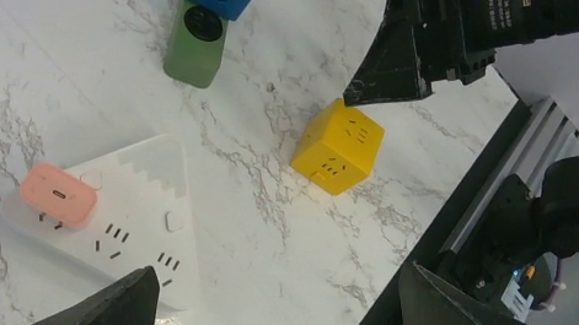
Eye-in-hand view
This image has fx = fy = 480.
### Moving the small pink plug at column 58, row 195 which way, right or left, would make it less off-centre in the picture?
right

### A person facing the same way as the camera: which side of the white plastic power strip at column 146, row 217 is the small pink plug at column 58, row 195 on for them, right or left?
left

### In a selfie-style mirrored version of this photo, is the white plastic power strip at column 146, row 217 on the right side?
yes

